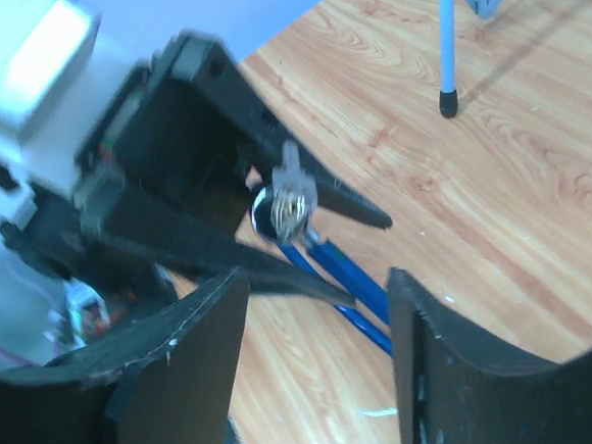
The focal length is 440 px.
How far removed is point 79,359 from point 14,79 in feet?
0.273

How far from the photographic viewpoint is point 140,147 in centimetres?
17.3

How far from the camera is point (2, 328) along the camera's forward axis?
583 millimetres

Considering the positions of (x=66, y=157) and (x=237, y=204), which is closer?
(x=66, y=157)

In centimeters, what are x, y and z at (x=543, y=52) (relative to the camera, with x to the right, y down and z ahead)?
(26.8, -18.4, 45.3)

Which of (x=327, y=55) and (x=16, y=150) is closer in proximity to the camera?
(x=16, y=150)

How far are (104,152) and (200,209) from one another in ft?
0.183

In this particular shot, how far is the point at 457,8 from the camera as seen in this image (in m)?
0.552

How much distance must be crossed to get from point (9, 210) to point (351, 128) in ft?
1.160

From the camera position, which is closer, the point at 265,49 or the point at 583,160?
the point at 583,160

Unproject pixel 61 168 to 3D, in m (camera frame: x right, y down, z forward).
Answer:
(-0.083, -0.019, 0.163)

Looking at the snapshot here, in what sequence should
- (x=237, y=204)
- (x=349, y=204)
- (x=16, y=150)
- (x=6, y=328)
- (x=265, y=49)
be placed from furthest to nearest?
1. (x=265, y=49)
2. (x=6, y=328)
3. (x=237, y=204)
4. (x=349, y=204)
5. (x=16, y=150)

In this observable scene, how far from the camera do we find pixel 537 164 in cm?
38.6

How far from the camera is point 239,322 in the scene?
13.0cm

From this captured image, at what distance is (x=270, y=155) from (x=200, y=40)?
0.179ft

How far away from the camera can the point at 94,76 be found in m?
0.164

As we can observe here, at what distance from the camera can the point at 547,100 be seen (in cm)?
41.8

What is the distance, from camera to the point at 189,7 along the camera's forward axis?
672mm

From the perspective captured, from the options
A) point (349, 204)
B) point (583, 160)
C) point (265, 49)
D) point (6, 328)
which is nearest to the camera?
point (349, 204)

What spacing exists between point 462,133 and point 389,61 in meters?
0.165

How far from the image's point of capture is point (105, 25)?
640 mm

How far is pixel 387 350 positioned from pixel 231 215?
7.37 inches

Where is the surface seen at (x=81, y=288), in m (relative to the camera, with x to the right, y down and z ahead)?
(-0.264, 0.082, 0.559)
